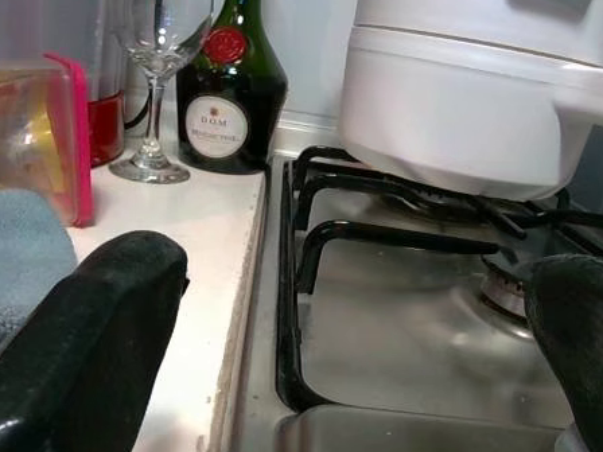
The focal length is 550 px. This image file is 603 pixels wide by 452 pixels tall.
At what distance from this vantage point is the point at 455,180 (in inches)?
14.01

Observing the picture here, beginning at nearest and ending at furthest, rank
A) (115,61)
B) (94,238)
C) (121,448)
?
(121,448)
(94,238)
(115,61)

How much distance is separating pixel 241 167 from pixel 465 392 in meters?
0.34

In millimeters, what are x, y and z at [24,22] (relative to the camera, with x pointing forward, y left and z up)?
(362, 185, 136)

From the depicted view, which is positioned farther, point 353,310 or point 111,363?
point 353,310

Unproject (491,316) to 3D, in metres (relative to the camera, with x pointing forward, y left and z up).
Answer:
(0.282, -0.100, -0.048)

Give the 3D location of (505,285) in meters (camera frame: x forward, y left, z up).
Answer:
(0.274, -0.104, -0.031)

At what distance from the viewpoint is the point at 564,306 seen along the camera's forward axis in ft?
0.29

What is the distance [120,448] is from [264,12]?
56.3 cm

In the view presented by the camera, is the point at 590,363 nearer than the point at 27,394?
No

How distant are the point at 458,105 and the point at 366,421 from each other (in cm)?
22.7

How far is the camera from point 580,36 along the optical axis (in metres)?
0.32

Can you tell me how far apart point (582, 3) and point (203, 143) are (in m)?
0.32

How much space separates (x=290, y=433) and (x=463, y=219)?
26.5 centimetres

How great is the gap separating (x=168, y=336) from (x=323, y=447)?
8.7 cm

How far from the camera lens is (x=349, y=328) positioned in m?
0.26

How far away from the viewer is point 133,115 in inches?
20.27

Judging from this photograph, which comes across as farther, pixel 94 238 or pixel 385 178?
pixel 385 178

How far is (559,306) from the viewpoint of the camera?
89mm

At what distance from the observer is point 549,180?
35.6 centimetres

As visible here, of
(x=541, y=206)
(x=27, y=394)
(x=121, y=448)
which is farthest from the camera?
(x=541, y=206)

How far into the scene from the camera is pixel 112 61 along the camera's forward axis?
44.3cm

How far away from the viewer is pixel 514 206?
1.231 ft
